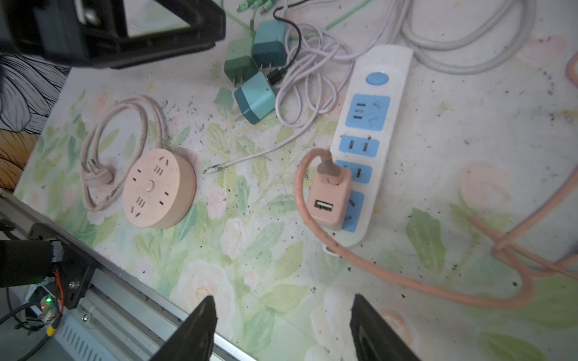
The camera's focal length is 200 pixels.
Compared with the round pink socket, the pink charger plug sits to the right in the photo.
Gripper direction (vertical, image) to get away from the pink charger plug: down.
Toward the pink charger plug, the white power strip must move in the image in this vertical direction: down.
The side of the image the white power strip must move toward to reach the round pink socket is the left.
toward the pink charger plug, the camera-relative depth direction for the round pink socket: closer
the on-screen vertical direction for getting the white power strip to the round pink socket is down
